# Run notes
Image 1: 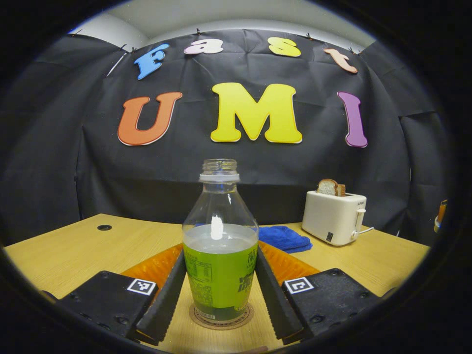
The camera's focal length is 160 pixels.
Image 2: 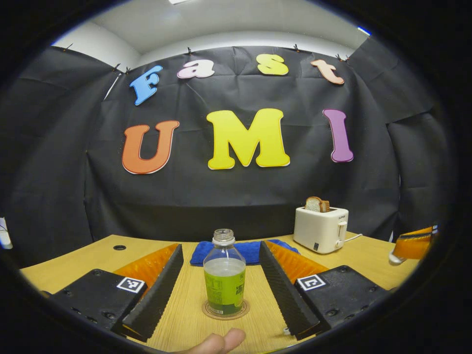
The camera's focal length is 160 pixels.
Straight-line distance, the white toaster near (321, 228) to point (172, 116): 766 mm.
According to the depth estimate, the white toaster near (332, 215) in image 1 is 352 mm from the camera.
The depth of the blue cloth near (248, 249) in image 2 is 430 mm.
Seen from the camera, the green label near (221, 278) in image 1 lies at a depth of 91 mm.
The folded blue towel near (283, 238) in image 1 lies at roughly 350 mm from the camera.
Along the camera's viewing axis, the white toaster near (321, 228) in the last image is 399 mm out.
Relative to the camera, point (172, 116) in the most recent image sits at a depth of 630 mm.
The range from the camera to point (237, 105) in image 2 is 626 mm.
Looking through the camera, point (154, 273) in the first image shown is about 77 mm away.
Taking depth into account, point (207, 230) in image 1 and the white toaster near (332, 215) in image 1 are 383 mm apart.
